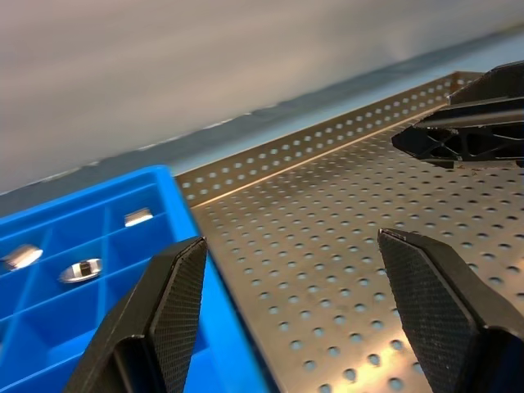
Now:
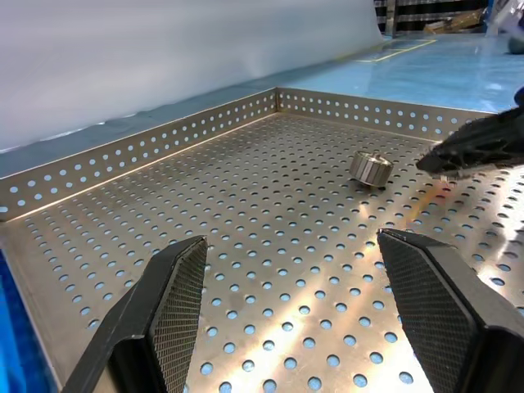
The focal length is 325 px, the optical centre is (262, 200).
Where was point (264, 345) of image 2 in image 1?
hidden
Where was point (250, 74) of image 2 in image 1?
[395, 56]
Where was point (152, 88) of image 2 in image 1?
[296, 75]
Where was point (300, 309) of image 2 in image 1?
hidden
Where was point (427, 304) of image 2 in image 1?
on the gripper
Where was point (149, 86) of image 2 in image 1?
[293, 74]
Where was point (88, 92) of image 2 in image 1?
[241, 82]
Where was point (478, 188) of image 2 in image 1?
out of view
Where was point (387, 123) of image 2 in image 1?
out of view
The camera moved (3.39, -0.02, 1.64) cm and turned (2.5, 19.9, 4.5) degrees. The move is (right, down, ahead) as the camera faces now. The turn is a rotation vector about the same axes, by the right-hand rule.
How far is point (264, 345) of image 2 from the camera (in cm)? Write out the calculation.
In image 1: hidden, so can't triangulate
Depth by eye ≈ 19.6 cm
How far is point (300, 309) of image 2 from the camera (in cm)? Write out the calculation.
In image 1: hidden, so can't triangulate
Depth by eye ≈ 21.6 cm
